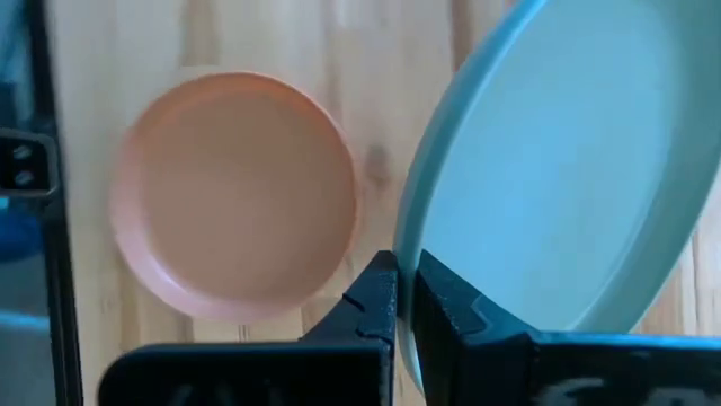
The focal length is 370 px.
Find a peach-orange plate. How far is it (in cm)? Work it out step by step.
Location: (233, 196)
Edge pixels: (195, 79), (270, 314)
Size in pixels = sqrt((270 - 195)^2 + (314 - 79)^2) = 247 px
Real size ≈ 18.7 cm
Distance from the camera = focal length * real size / size in pixels = 370 * 18.7 / 247 = 28.0 cm
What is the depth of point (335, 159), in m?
0.285
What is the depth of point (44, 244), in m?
0.293
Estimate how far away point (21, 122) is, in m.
0.272
